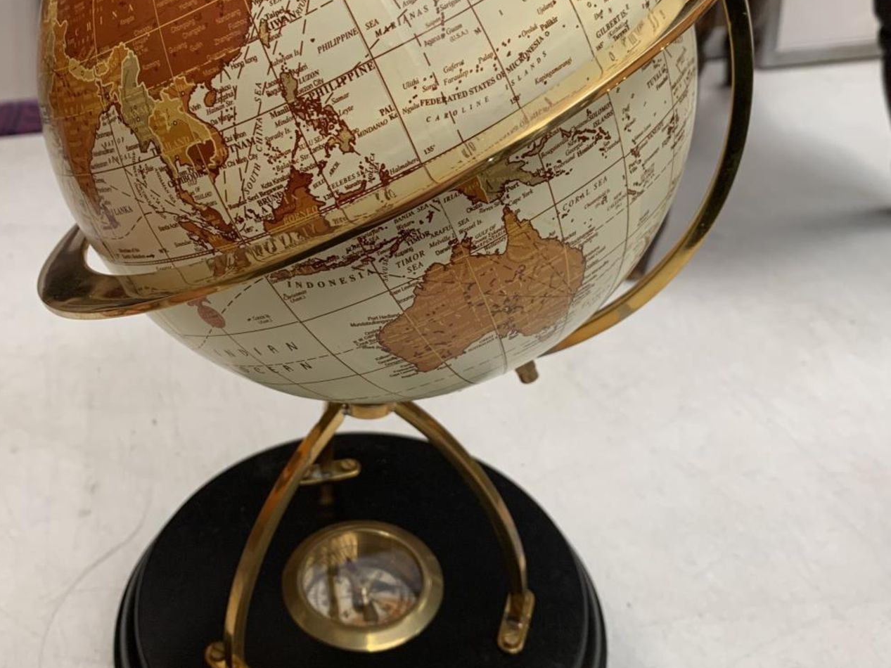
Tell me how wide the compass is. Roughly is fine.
0.06 meters.

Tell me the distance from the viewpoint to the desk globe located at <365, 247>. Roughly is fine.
0.38 meters.

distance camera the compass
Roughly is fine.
0.52 meters.

